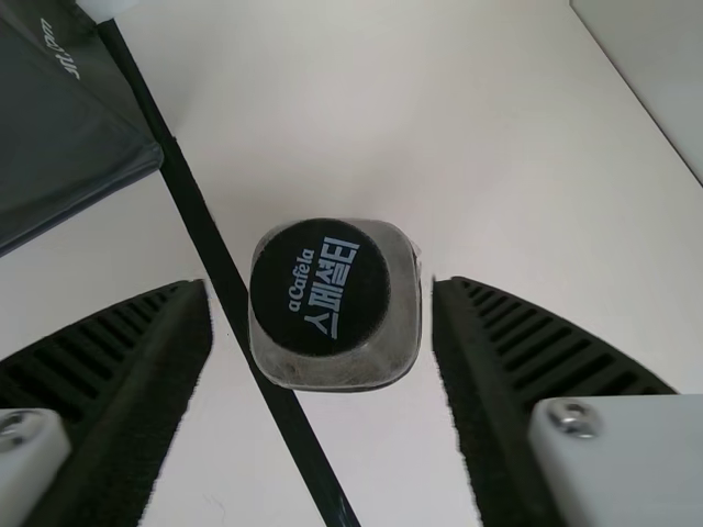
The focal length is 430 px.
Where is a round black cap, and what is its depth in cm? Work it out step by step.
Position in the image: (321, 282)
Endpoints: (250, 287), (389, 287)
Size in pixels = 389 - 250 = 139 px
Actual size ≈ 3.8 cm
Distance = focal length * actual size / size in pixels = 430 * 3.8 / 139 = 11.8 cm
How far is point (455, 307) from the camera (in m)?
0.103
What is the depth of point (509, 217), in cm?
28.5
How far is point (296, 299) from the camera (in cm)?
11.7
